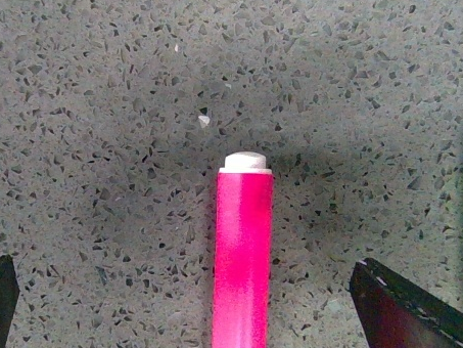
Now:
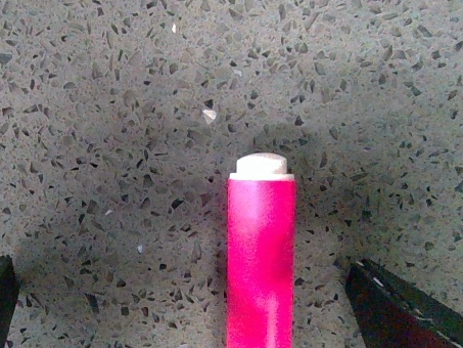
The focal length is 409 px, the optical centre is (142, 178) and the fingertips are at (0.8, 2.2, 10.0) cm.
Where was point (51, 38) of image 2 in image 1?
[75, 53]
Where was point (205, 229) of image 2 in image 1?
[198, 215]
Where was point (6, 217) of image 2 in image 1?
[32, 200]
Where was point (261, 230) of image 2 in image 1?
[243, 214]
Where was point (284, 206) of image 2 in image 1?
[263, 194]
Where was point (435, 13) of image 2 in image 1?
[392, 41]
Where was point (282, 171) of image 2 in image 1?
[262, 166]
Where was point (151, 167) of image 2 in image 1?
[155, 162]
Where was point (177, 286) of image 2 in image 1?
[173, 262]
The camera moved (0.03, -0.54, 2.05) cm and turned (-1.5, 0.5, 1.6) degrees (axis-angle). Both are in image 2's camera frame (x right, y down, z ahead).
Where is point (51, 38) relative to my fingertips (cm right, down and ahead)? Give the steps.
In image 1: (75, 53)
Lens distortion: small
Without the rotation = (75, 53) rotated by (1.5, -0.5, -1.6) degrees = (67, 43)
Parallax in x = 67 - 51 = 16 px
Pixels from centre = 67 - 142 = -75 px
Depth = (focal length × move right - pixels from centre × move ahead) / parallax = (409 × 0.03 - (-75) × 2.05) / 16 = (12.27 - (-153.75)) / 16 = 166.02 / 16 = 10.4 cm
Right of the camera = (x - centre x) × depth / focal length = (51 - 142) × 10.4 / 409 = -2.3 cm
Down from the camera = (y - centre y) × depth / focal length = (38 - 178) × 10.4 / 409 = -3.6 cm
Offset = (right, down, depth) - fingertips = (-2.3, -3.6, 10.4) - (0.8, 2.2, 10.0) = (-3.1, -5.8, 0.4) cm
If I closed now, would that point be between the fingertips? no
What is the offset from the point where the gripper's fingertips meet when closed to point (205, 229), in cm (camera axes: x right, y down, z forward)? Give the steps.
In image 1: (198, 215)
Lens distortion: small
Without the rotation = (198, 215) rotated by (1.5, -0.5, -1.6) degrees = (195, 203)
Parallax in y = 203 - 229 = -26 px
Pixels from centre = 203 - 178 = 25 px
Depth = (focal length × move down - pixels from centre × move ahead) / parallax = (409 × (-0.54) - 25 × 2.05) / (-26) = (-220.86 - 51.25) / (-26) = -272.11 / (-26) = 10.5 cm
Right of the camera = (x - centre x) × depth / focal length = (205 - 142) × 10.5 / 409 = 1.6 cm
Down from the camera = (y - centre y) × depth / focal length = (229 - 178) × 10.5 / 409 = 1.3 cm
Offset = (right, down, depth) - fingertips = (1.6, 1.3, 10.5) - (0.8, 2.2, 10.0) = (0.8, -0.9, 0.5) cm
If I closed now, would that point be between the fingertips? maybe
